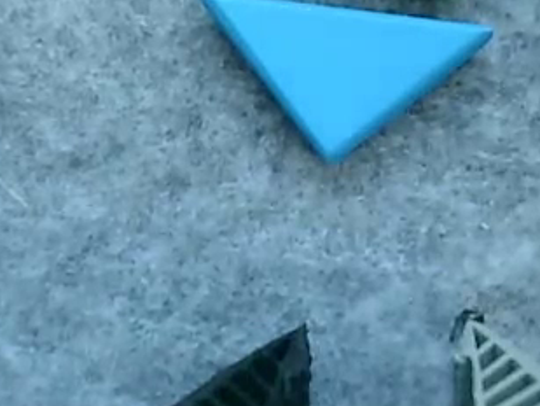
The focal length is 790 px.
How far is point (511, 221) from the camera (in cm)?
12.8
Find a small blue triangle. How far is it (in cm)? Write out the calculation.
Location: (345, 69)
Endpoints: (328, 160), (346, 9)
Size in pixels = √((346 − 328)² + (160 − 9)²) = 152 px
Physical size ≈ 2.4 cm
Depth = focal length × physical size / size in pixels = 790 × 2.4 / 152 = 12.5 cm
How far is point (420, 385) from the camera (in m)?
0.126
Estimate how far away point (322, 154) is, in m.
0.122
